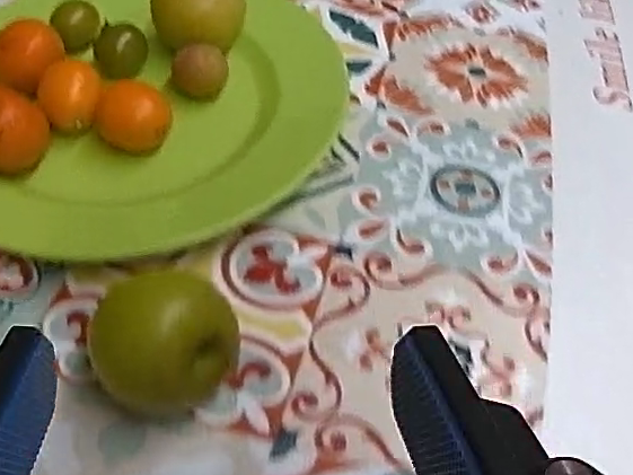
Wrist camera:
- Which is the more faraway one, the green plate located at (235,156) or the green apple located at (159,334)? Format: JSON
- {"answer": "green plate"}
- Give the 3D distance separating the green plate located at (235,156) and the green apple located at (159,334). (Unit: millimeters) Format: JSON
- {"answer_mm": 121}
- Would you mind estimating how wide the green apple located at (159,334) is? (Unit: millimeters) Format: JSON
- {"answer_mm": 48}
